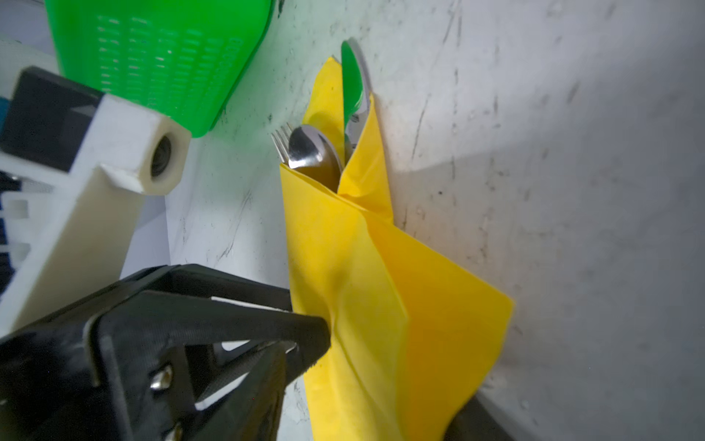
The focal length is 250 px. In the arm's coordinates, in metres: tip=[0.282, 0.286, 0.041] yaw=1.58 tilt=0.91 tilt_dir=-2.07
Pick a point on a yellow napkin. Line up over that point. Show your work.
Yellow napkin: at (373, 388)
Spot straight below the gripper: (355, 349)
Gap right in the image ~ 0.010 m
Gap up in the image ~ -0.009 m
Image right, in the arm's axes = (cos(yaw), sin(yaw)) = (cos(1.58), sin(1.58)) = (-0.009, 1.000)
Image up, in the arm's axes = (-sin(yaw), cos(yaw)) = (-1.000, -0.009)
Move = gap right * image right + gap up * image up = 0.010 * (-0.009, 1.000) + (-0.009) * (-1.000, -0.009) = (0.009, 0.010) m
New position = tip + move = (0.282, 0.286) + (0.009, 0.010) = (0.291, 0.296) m
Length of the move = sqrt(0.009**2 + 0.010**2) = 0.013 m
Lined up before the move (within 0.02 m)? 0.013 < 0.02, so yes
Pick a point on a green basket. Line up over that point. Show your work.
Green basket: at (165, 54)
Spot straight below the gripper: (355, 349)
Gap right in the image ~ -0.120 m
Gap up in the image ~ 0.135 m
Image right, in the arm's axes = (cos(yaw), sin(yaw)) = (cos(1.58), sin(1.58)) = (-0.009, 1.000)
Image up, in the arm's axes = (-sin(yaw), cos(yaw)) = (-1.000, -0.009)
Move = gap right * image right + gap up * image up = -0.120 * (-0.009, 1.000) + 0.135 * (-1.000, -0.009) = (-0.134, -0.121) m
New position = tip + move = (0.282, 0.286) + (-0.134, -0.121) = (0.148, 0.165) m
Length of the move = sqrt((-0.134)**2 + (-0.121)**2) = 0.181 m
Lined up before the move (within 0.02 m)? 0.181 >= 0.02, so no
